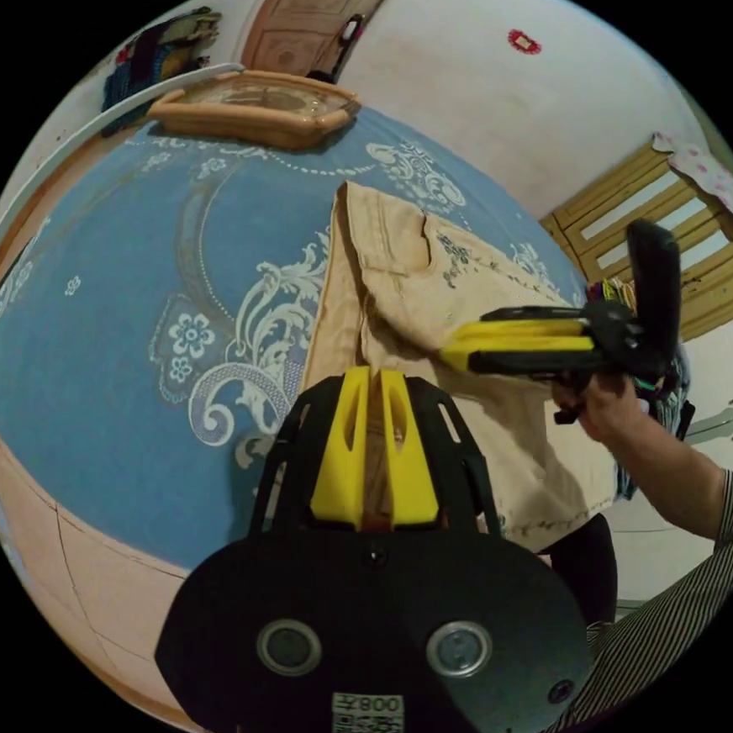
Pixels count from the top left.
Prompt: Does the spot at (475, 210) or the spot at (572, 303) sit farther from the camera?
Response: the spot at (572, 303)

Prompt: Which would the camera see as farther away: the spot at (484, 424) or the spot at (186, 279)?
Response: the spot at (484, 424)

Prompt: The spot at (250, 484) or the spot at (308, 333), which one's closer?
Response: the spot at (250, 484)

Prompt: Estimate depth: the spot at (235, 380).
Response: ~0.190 meters

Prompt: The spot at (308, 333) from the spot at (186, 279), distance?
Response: ~0.145 meters

